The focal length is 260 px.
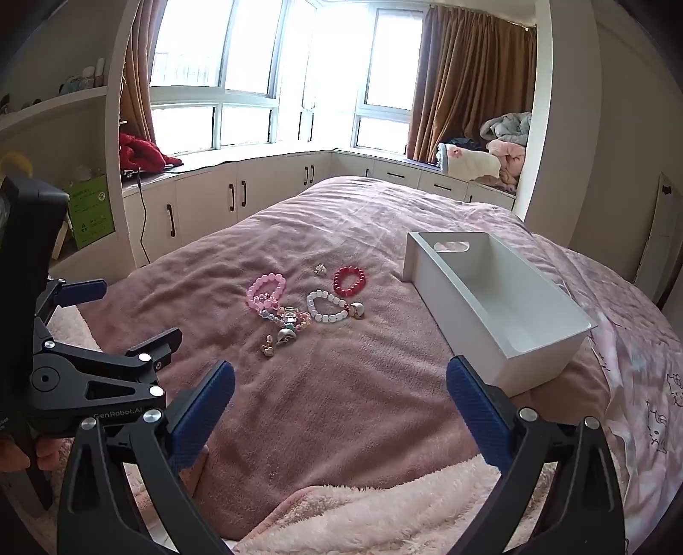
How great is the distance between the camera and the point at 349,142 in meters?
2.337

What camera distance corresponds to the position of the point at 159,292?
341 mm

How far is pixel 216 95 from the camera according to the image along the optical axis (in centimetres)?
128.9

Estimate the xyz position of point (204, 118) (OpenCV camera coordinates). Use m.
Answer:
(-0.939, -1.140, 1.363)

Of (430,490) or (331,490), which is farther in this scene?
(331,490)

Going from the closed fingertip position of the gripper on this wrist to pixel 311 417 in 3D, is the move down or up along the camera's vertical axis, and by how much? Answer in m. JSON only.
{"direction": "down", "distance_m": 0.098}

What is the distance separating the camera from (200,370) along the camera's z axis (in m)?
0.265

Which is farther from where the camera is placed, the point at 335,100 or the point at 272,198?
the point at 335,100

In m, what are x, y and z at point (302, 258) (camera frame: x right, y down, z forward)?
(-0.070, -0.046, 0.474)

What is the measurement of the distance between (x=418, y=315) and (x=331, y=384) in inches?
7.24

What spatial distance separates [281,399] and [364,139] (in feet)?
8.559

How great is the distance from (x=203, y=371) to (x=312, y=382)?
0.129m

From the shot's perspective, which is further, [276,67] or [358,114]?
[358,114]

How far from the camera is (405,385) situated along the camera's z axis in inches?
11.04

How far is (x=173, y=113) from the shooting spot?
43.88 inches

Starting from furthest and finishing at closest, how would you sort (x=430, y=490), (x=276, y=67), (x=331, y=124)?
(x=331, y=124), (x=276, y=67), (x=430, y=490)

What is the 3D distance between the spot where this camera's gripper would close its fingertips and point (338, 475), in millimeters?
147

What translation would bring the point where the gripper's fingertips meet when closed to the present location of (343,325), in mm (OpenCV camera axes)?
(2, 20, 229)

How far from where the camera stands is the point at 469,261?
0.474m

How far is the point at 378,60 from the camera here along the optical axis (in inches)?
71.82

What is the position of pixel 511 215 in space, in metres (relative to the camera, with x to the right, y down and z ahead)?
(0.620, -0.248, 0.787)

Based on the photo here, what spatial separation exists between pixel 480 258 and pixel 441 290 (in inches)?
7.50

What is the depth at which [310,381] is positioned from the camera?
276 millimetres

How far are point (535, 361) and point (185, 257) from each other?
56.0cm

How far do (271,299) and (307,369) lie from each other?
0.131 metres

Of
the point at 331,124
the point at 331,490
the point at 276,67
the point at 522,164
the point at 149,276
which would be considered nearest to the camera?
the point at 331,490

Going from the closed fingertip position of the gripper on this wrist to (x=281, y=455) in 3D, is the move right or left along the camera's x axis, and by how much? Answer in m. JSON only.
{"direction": "left", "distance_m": 0.057}
